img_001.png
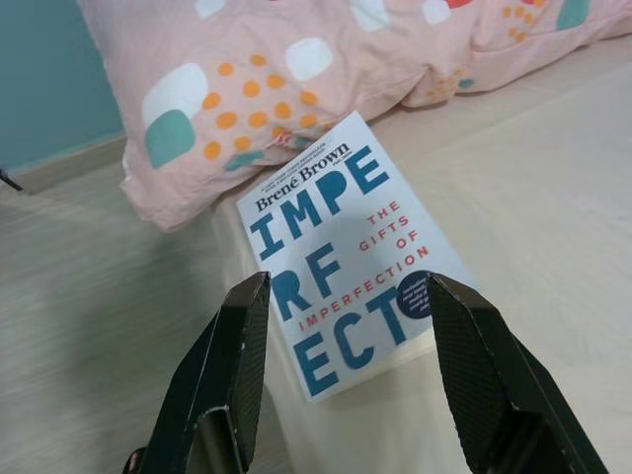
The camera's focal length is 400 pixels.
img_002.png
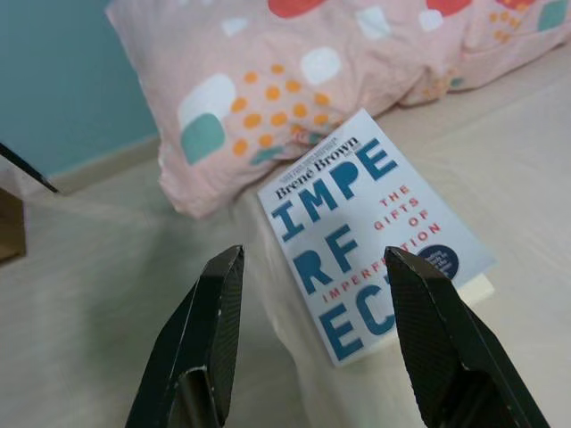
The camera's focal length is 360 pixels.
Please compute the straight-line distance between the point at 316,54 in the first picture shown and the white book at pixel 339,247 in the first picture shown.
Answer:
16.7 centimetres.
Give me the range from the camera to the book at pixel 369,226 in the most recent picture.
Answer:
32.0 centimetres.
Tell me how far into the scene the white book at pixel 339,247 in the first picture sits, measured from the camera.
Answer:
32.1 centimetres.
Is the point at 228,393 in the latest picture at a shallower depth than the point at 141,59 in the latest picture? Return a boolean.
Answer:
True
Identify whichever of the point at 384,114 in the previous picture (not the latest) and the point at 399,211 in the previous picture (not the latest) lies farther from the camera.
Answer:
The point at 384,114 in the previous picture (not the latest).
